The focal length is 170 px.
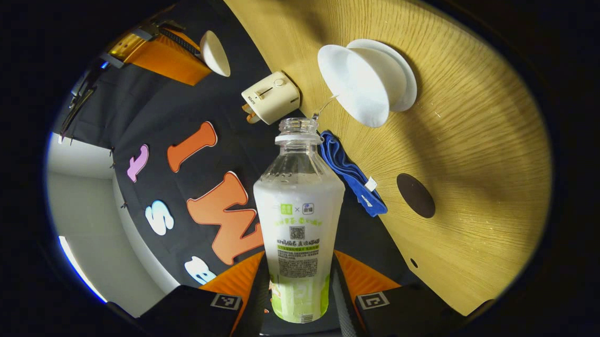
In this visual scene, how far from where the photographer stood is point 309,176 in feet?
0.30

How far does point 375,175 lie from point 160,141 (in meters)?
0.92

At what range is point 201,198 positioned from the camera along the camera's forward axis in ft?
1.97

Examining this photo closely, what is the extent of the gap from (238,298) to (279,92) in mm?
504

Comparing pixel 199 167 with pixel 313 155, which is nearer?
pixel 313 155

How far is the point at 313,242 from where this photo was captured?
0.288 feet

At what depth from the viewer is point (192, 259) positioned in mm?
603

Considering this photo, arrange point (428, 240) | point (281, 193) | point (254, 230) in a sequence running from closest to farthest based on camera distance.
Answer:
point (281, 193), point (428, 240), point (254, 230)

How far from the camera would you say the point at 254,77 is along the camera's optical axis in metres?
0.58

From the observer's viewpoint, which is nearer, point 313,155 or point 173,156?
point 313,155

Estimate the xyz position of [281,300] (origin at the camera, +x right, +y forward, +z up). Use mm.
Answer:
(-14, 95, -120)

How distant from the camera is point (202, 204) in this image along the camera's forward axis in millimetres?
595

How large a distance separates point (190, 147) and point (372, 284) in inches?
31.46

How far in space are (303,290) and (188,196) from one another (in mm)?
718

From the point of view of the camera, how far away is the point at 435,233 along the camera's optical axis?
0.20m

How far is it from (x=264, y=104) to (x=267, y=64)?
0.28m

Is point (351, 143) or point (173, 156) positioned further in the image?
point (173, 156)

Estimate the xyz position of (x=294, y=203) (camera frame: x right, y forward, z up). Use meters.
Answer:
(-0.003, 0.083, -0.020)

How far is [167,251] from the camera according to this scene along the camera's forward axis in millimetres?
635

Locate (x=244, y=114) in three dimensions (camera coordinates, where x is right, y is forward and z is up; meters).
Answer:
(-0.221, 0.616, 0.249)

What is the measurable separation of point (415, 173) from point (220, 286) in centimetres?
24.8

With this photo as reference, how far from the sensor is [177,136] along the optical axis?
24.62 inches

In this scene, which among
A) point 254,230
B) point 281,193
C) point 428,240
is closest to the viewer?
point 281,193
